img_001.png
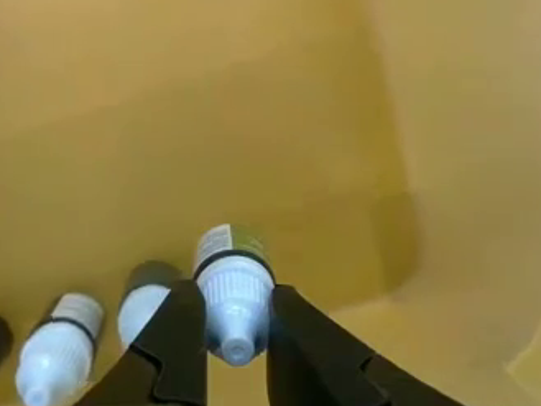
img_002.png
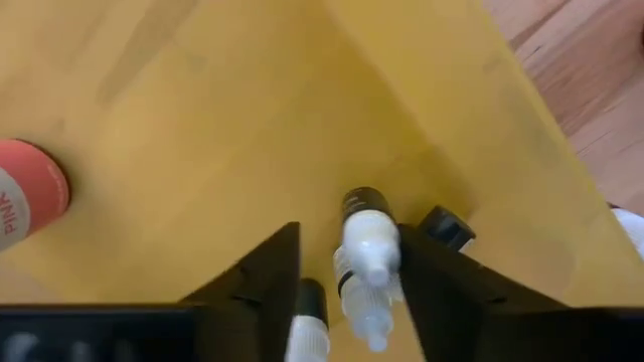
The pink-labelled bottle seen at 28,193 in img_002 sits 10.6 cm from the camera.
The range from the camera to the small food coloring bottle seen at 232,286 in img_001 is 9.8 cm.
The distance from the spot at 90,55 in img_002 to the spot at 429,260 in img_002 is 13.0 cm.
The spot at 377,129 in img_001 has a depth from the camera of 16.7 cm.
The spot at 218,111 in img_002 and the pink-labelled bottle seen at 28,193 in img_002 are 6.7 cm apart.
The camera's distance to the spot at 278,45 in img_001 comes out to 15.9 cm.
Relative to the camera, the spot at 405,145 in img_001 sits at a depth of 17.0 cm.
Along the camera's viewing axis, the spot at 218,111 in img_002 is 12.1 cm out.
